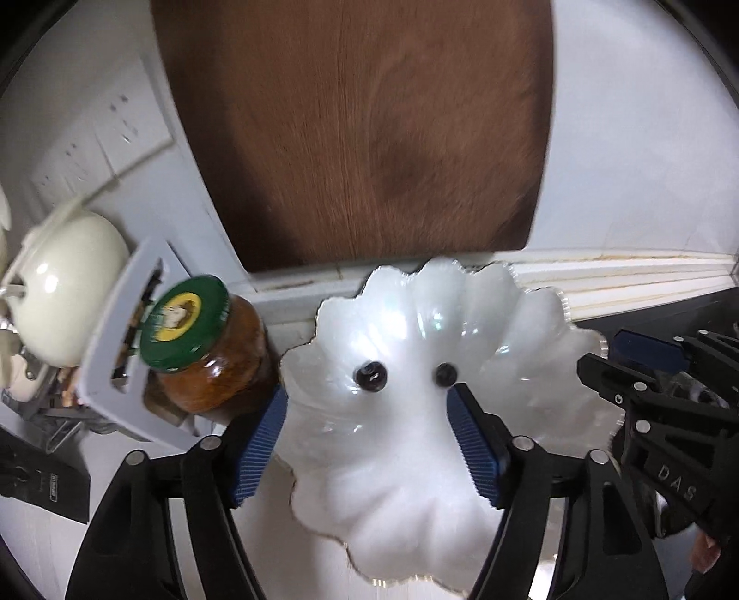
<question>Report the depth value at point (217, 113).</question>
<answer>13.8 cm</answer>
<question>What distance separates point (398, 554) from the camera?</question>
<answer>14.1 cm</answer>
<question>Can you tell how far point (507, 222) is from the camera?</question>
<answer>20.9 cm</answer>
<question>i need the depth for point (252, 221)</question>
<answer>21.1 cm</answer>
<question>Find how much deeper point (590, 184) is than point (382, 125) in this image.</question>
<answer>4.4 cm</answer>
<question>Can you measure point (396, 109) to point (398, 554)?</question>
<answer>29.5 cm</answer>
